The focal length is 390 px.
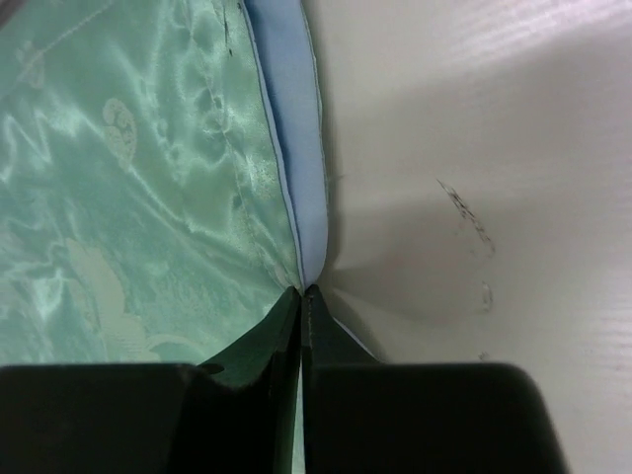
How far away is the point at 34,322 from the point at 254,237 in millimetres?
295

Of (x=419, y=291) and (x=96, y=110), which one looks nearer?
(x=419, y=291)

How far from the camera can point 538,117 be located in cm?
10.3

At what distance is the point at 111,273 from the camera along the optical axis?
0.774 ft

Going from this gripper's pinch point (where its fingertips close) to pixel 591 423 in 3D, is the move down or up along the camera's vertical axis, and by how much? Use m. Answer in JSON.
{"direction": "down", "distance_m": 0.040}

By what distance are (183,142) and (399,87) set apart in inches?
3.59

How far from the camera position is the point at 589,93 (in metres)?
0.096

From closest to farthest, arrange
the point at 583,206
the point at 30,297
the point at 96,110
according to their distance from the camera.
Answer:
the point at 583,206 → the point at 96,110 → the point at 30,297

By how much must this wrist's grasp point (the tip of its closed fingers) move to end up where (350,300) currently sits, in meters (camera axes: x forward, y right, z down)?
(0.004, 0.018, 0.005)

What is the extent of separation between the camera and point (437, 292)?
0.444 feet

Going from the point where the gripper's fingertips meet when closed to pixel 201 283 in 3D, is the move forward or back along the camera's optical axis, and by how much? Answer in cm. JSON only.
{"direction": "forward", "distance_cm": 4.2}

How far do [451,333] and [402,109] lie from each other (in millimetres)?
79

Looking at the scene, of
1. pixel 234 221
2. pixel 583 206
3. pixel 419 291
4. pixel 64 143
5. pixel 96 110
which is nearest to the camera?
pixel 583 206

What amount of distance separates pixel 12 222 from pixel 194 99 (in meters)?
0.197

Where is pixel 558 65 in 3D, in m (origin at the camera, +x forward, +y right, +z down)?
(0.097, 0.061, -0.044)

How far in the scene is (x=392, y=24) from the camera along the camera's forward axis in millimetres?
113

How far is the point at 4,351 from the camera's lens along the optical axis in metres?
0.408

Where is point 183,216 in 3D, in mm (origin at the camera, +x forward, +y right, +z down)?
(176, -61, -10)

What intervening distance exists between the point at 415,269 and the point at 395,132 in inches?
1.85

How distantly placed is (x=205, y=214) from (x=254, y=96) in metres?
0.058

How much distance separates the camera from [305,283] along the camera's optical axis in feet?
0.462

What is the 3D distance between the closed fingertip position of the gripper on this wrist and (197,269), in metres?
0.066

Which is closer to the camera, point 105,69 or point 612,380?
point 612,380

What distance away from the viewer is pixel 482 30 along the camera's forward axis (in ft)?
0.337

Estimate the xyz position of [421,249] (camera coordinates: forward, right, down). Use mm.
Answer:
(133, 35, 3)

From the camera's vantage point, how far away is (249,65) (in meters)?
0.128

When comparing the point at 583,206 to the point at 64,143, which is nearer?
the point at 583,206
